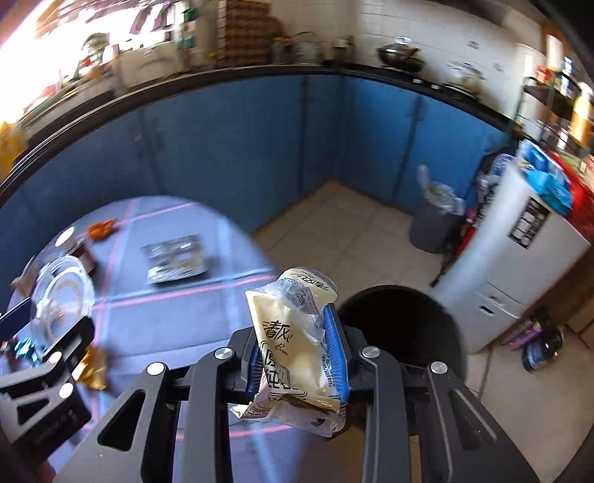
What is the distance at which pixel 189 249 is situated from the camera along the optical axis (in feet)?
0.808

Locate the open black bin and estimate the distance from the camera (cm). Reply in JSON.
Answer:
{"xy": [400, 327], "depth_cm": 36.7}

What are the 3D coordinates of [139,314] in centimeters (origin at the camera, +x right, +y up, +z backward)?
(-17.2, -6.7, -20.0)

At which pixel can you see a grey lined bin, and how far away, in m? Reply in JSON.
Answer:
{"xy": [434, 223], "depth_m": 0.978}

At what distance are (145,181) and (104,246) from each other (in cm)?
35.6

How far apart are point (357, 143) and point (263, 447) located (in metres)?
1.412

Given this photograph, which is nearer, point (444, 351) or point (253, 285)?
point (253, 285)

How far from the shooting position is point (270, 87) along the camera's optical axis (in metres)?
0.702

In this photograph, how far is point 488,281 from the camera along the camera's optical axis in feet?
1.689

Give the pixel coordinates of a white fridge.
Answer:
(519,267)

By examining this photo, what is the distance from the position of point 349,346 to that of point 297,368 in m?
0.026

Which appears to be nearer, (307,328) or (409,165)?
(307,328)

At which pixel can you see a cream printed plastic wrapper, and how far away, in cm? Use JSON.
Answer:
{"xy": [286, 323], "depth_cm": 10.3}

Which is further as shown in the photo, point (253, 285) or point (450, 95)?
point (450, 95)

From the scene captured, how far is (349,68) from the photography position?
3.994 feet

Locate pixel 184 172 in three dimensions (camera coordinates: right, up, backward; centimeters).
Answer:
(-35.4, 25.4, -62.6)

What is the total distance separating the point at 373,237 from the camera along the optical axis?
1.176m

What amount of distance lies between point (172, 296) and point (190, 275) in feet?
0.104

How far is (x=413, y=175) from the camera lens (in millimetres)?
1133

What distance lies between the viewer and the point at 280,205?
120.1cm

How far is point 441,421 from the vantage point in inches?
1.63
